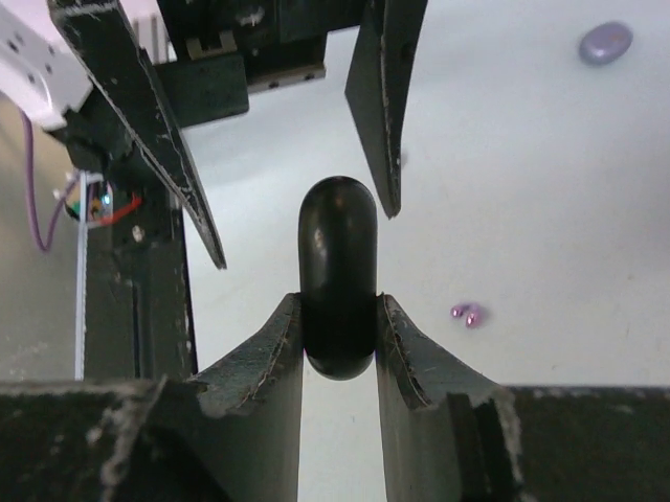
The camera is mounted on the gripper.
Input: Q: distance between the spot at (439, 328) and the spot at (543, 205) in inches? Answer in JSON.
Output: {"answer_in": 7.3}
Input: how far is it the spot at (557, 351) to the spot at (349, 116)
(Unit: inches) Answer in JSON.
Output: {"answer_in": 14.5}
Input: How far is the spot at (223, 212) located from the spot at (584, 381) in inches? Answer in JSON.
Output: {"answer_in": 16.8}
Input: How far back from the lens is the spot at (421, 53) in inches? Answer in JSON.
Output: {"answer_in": 24.0}
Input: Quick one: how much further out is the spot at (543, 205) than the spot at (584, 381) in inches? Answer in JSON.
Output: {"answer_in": 3.1}
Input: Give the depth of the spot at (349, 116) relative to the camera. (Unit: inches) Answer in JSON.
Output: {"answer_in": 22.9}
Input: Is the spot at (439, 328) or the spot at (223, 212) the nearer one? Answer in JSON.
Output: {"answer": "spot at (439, 328)"}
